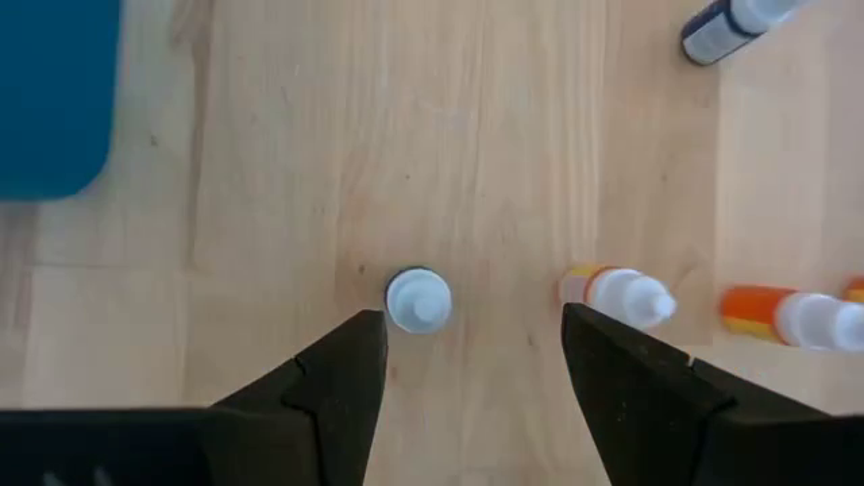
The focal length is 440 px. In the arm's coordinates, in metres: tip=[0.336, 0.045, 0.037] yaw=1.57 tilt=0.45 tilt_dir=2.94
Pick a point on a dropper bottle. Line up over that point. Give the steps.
Dropper bottle: pixel (417, 300)
Spot straight below the gripper: (451, 307)
Error right in the image ~ -0.014 m
Error up in the image ~ 0.003 m
Image right, in the arm's axes = (cos(yaw), sin(yaw)) = (cos(1.57), sin(1.57)) = (0.001, 1.000)
Image up, in the arm's axes = (-sin(yaw), cos(yaw)) = (-1.000, 0.001)
Move = error right * image right + error up * image up = -0.014 * (0.001, 1.000) + 0.003 * (-1.000, 0.001) = (-0.003, -0.014) m
Target = tip + move = (0.336, 0.045) + (-0.003, -0.014) = (0.333, 0.031) m
Distance to move = sqrt((-0.003)**2 + (-0.014)**2) = 0.014 m
Lined up already (within 0.02 m)? 0.014 < 0.02, so yes
